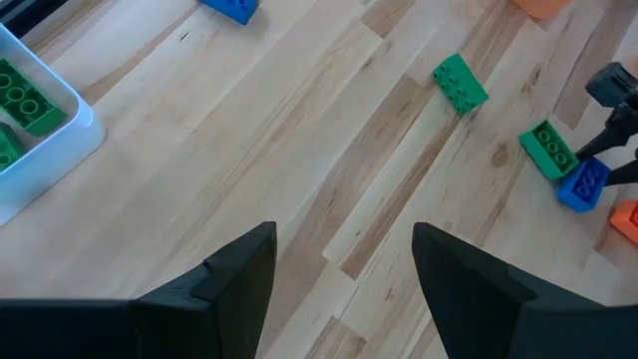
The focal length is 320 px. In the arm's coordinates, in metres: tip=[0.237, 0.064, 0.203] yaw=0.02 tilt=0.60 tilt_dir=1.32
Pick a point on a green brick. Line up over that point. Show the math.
Green brick: pixel (25, 104)
Going straight down, the gripper lands at: (293, 250)
Error right in the picture ≈ -0.241 m
Error up in the picture ≈ 0.125 m
Picture right, in the arm's axes = (cos(yaw), sin(yaw)) = (cos(0.02), sin(0.02)) = (1.000, 0.020)
Picture up, in the arm's axes = (-sin(yaw), cos(yaw)) = (-0.020, 1.000)
Move = error right × picture right + error up × picture up = -0.241 × (1.000, 0.020) + 0.125 × (-0.020, 1.000) = (-0.243, 0.120) m
New position = tip + move = (0.237, 0.064) + (-0.243, 0.120) = (-0.006, 0.184) m
Length of the move = √((-0.243)² + 0.120²) = 0.271 m
Lined up before moving (within 0.02 m)? 0.271 ≥ 0.02, so no
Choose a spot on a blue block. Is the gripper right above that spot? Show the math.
Blue block: pixel (579, 189)
Going straight down, the gripper lands at: (293, 250)
Error right in the picture ≈ 0.326 m
Error up in the picture ≈ 0.066 m
Picture right, in the arm's axes = (cos(yaw), sin(yaw)) = (cos(0.02), sin(0.02)) = (1.000, 0.020)
Picture up, in the arm's axes = (-sin(yaw), cos(yaw)) = (-0.020, 1.000)
Move = error right × picture right + error up × picture up = 0.326 × (1.000, 0.020) + 0.066 × (-0.020, 1.000) = (0.325, 0.073) m
New position = tip + move = (0.237, 0.064) + (0.325, 0.073) = (0.562, 0.137) m
Length of the move = √(0.325² + 0.073²) = 0.333 m
Lined up (within 0.02 m)? 0.333 ≥ 0.02, so no
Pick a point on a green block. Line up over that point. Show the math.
Green block: pixel (453, 75)
Going straight down, the gripper lands at: (293, 250)
Error right in the picture ≈ 0.175 m
Error up in the picture ≈ 0.193 m
Picture right, in the arm's axes = (cos(yaw), sin(yaw)) = (cos(0.02), sin(0.02)) = (1.000, 0.020)
Picture up, in the arm's axes = (-sin(yaw), cos(yaw)) = (-0.020, 1.000)
Move = error right × picture right + error up × picture up = 0.175 × (1.000, 0.020) + 0.193 × (-0.020, 1.000) = (0.171, 0.197) m
New position = tip + move = (0.237, 0.064) + (0.171, 0.197) = (0.408, 0.261) m
Length of the move = √(0.171² + 0.197²) = 0.261 m
Lined up before moving (within 0.02 m)? 0.261 ≥ 0.02, so no
